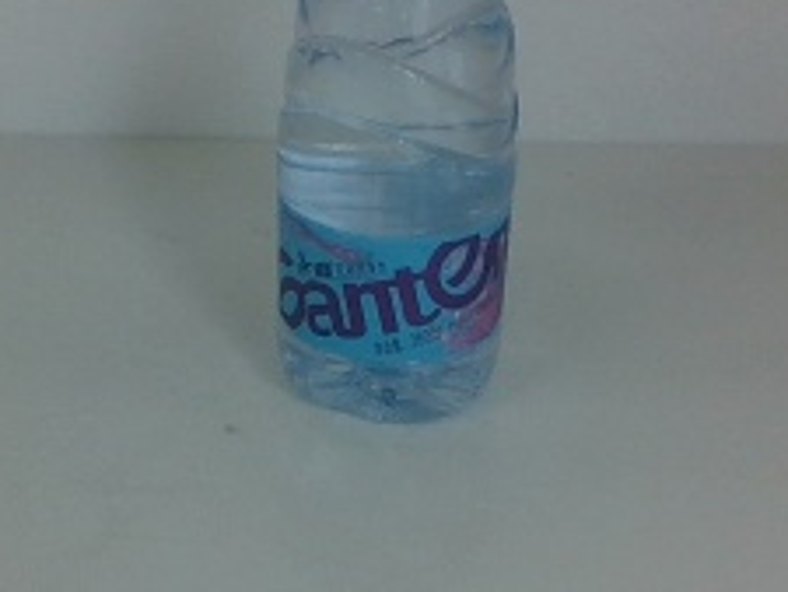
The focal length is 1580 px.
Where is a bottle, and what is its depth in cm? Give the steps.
Position in the image: (394, 162)
Endpoints: (284, 94), (515, 108)
Size in pixels = √((515 − 284)² + (108 − 94)²) = 231 px
True size ≈ 6.2 cm
Depth = focal length × true size ÷ size in pixels = 1580 × 6.2 ÷ 231 = 42.4 cm
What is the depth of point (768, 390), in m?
0.479
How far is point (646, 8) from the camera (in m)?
0.616
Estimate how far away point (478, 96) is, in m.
0.413
